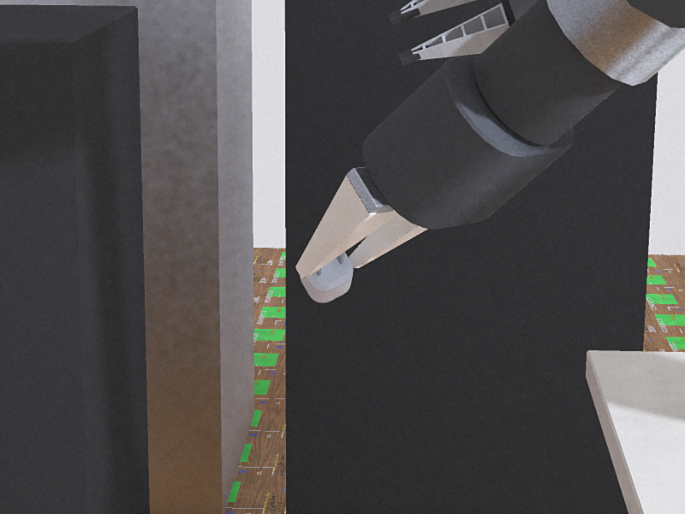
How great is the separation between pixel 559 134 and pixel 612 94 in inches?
66.95

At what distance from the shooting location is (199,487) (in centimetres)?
321.7

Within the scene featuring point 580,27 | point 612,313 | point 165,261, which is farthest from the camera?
point 165,261

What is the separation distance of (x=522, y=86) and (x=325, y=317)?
1.797 metres

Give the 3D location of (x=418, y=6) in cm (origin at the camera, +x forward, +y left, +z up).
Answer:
(130.7, -6.1, 20.3)

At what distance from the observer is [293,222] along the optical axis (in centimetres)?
245.1

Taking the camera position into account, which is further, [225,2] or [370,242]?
[225,2]

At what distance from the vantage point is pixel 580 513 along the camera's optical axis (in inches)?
100.04

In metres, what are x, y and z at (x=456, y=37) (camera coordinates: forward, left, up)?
(1.276, -0.090, 0.174)

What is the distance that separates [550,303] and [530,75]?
1.789 metres

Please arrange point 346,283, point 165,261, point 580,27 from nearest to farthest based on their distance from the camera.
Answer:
point 580,27, point 346,283, point 165,261

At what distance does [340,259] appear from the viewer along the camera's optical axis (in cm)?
79.9

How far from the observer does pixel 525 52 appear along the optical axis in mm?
695

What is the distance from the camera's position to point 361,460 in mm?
2538

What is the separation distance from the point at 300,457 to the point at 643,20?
6.348 ft

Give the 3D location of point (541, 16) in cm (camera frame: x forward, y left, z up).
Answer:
(69.2, -8.5, 10.3)

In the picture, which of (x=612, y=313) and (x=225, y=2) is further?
(x=225, y=2)

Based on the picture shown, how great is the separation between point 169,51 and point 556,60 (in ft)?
7.808

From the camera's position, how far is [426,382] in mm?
2502

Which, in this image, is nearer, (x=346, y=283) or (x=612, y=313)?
(x=346, y=283)

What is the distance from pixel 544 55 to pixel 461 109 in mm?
42

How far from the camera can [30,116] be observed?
1865 millimetres

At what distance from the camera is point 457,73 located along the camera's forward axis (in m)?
0.714
